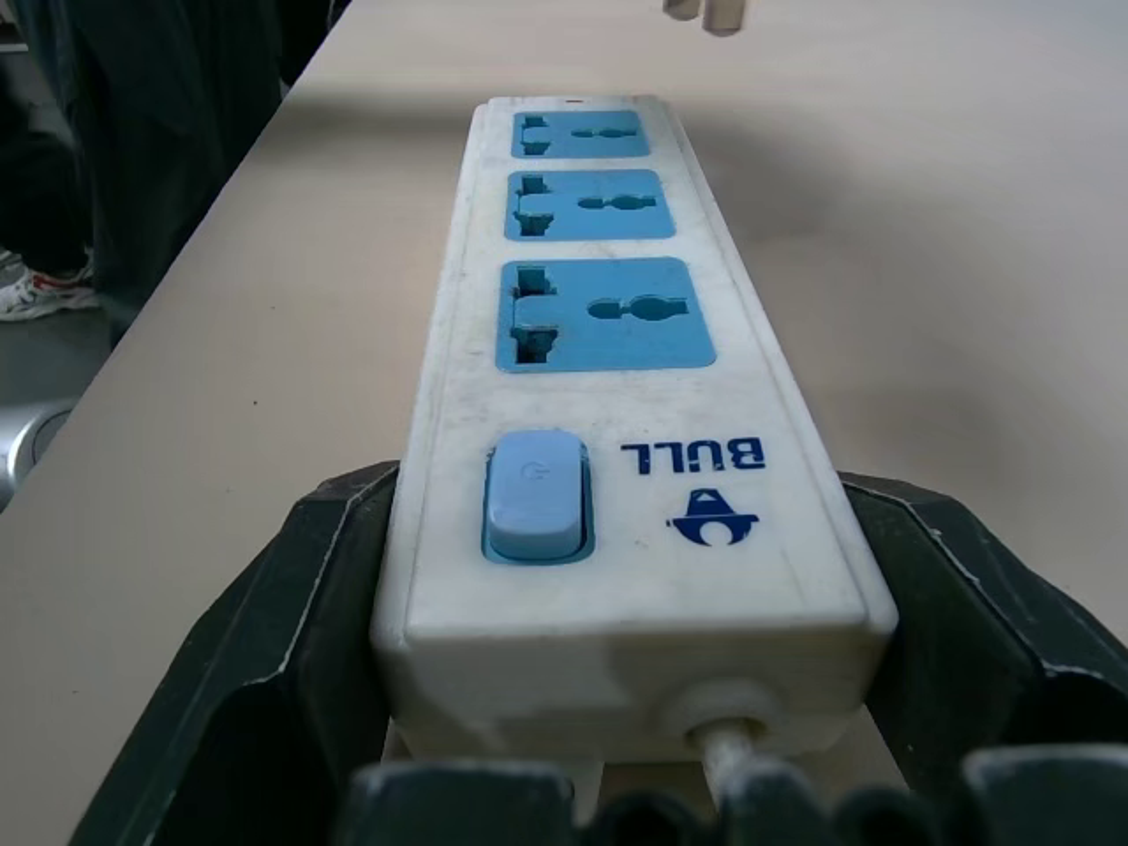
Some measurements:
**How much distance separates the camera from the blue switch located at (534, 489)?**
approx. 7.5 centimeters

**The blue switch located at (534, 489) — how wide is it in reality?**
approx. 1.0 centimeters

